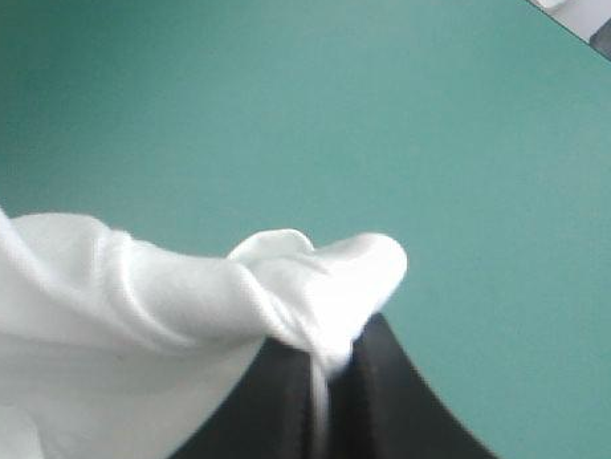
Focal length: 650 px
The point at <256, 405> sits 8.8 centimeters from the camera.
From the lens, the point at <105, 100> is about 41.0 centimeters away.
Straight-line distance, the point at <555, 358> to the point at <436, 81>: 22.4 centimeters.
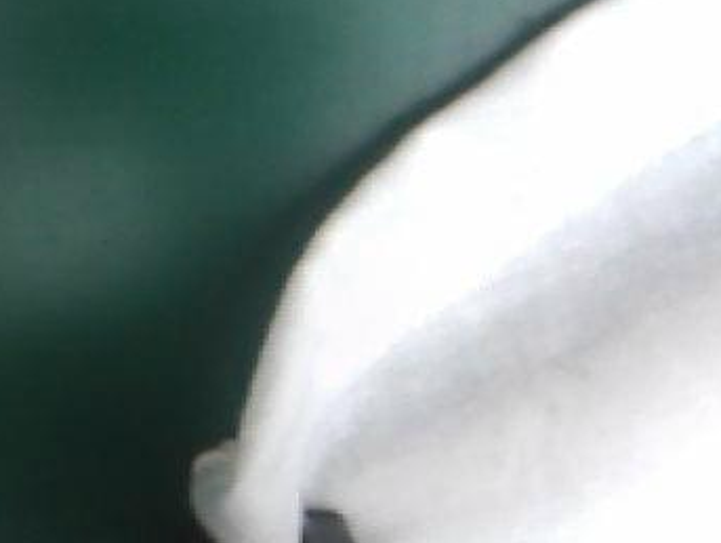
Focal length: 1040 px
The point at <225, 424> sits 10.0 centimeters from the camera.
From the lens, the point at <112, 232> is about 9.2 centimeters away.
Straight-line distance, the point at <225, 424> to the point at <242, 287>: 1.4 centimeters.
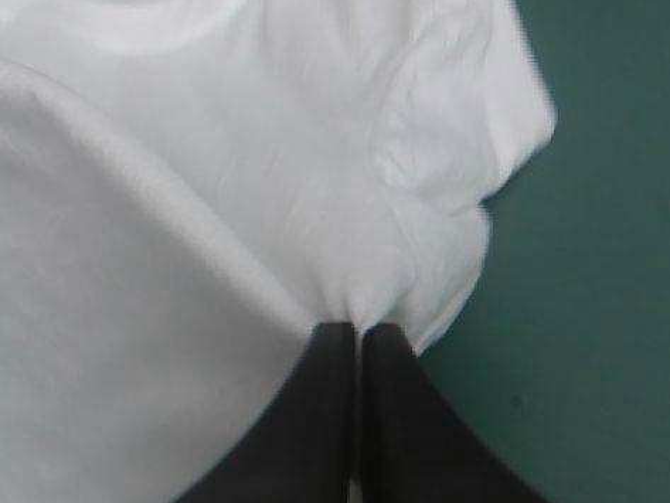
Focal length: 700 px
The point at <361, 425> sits 10.7 centimeters from the camera.
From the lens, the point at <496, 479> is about 7.7 centimeters away.
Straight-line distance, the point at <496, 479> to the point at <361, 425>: 3.2 centimeters.
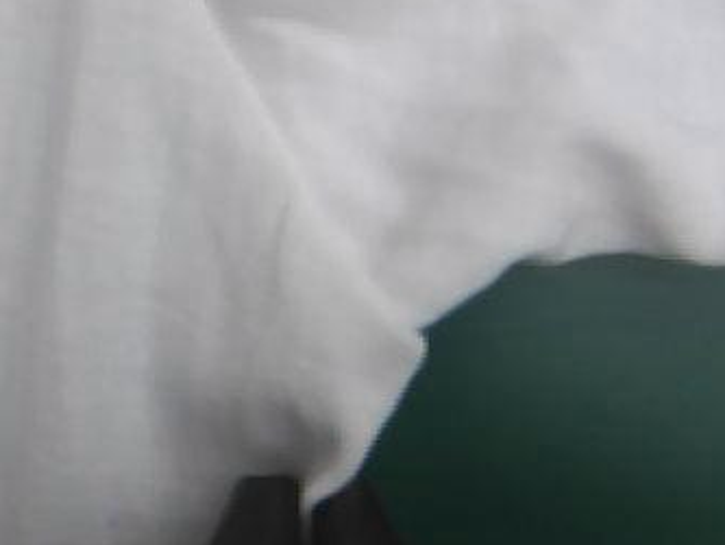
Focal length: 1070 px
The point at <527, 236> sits 11.5 centimeters from the camera.
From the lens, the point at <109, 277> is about 11.2 centimeters away.
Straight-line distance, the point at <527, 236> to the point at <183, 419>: 4.2 centimeters.
